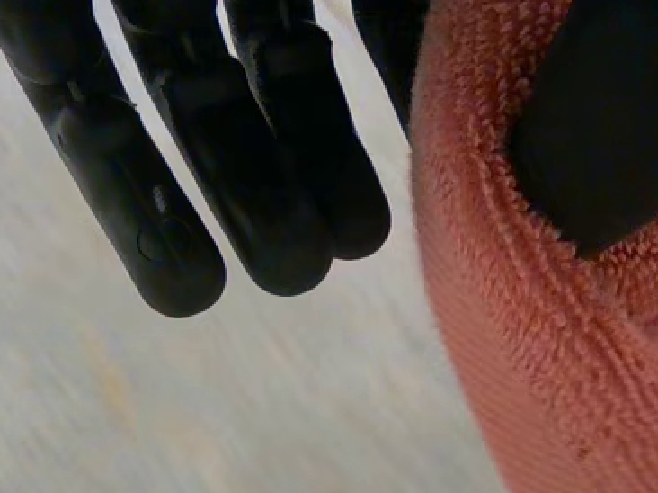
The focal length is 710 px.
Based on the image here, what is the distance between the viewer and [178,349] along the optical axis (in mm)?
556

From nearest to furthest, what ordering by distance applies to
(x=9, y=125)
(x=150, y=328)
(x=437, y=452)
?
(x=437, y=452), (x=150, y=328), (x=9, y=125)

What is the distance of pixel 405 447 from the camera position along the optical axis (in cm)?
49.1

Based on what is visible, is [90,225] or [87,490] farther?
[90,225]

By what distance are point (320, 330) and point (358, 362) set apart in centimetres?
4.0

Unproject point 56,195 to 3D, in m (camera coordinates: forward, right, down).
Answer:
(0.646, -0.241, -0.045)

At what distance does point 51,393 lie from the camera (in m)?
0.559

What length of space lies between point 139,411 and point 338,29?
38.6 centimetres

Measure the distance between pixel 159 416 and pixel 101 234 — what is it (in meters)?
0.174

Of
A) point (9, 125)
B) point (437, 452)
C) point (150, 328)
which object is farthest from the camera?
point (9, 125)

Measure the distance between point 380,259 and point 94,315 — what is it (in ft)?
0.779

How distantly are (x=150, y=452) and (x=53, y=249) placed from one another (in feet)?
0.678

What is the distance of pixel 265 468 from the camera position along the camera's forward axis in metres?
0.502

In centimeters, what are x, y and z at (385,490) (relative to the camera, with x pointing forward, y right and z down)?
(48.0, 4.0, 17.0)

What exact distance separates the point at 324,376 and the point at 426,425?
85mm

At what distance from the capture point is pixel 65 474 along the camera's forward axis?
0.527 metres

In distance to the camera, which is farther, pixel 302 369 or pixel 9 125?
pixel 9 125

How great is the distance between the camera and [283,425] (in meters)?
0.514

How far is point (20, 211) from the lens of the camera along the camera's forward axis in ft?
2.116

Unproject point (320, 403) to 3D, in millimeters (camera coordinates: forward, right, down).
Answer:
(516, -6, 117)

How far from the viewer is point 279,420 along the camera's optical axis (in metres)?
0.516

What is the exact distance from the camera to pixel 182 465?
1.686 feet
